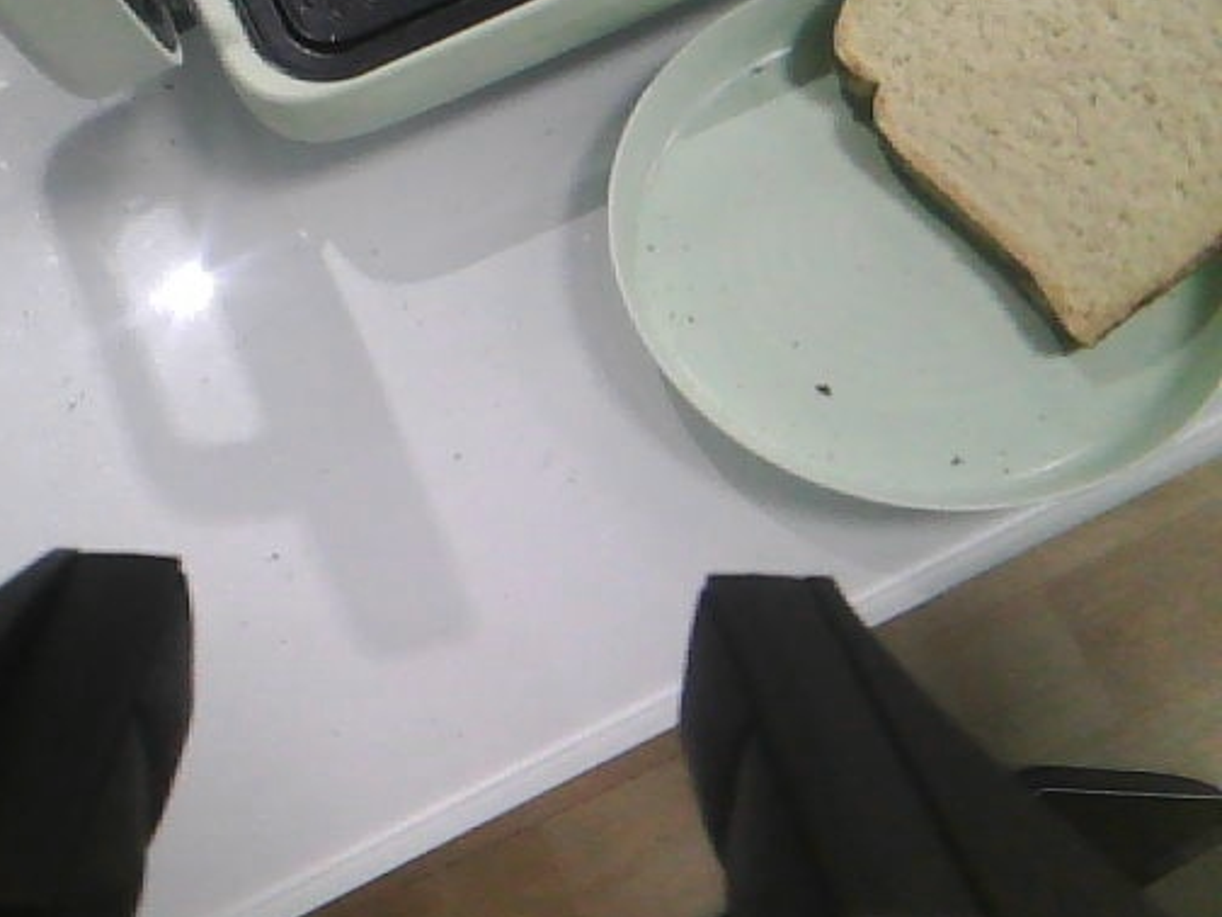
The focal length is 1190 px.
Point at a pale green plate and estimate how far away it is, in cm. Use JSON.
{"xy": [760, 331], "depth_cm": 36.4}
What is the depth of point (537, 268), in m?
0.384
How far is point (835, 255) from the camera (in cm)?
37.2
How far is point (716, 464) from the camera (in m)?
0.354
